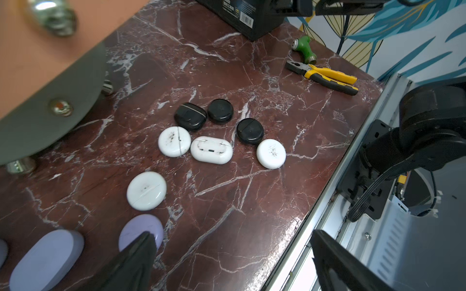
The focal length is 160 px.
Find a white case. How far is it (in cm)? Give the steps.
Pixel: (211, 149)
Opposite edges: (190, 146), (232, 153)
Span in pixels = √((232 - 190)² + (153 - 146)²) = 43 px
Physical span ≈ 6.7 cm
Distance = focal length × physical span / span in pixels = 160 × 6.7 / 43 = 24.9 cm
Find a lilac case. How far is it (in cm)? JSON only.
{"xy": [49, 260], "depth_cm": 17.3}
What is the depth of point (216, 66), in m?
0.375
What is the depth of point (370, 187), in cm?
24.8
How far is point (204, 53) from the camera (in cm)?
38.8
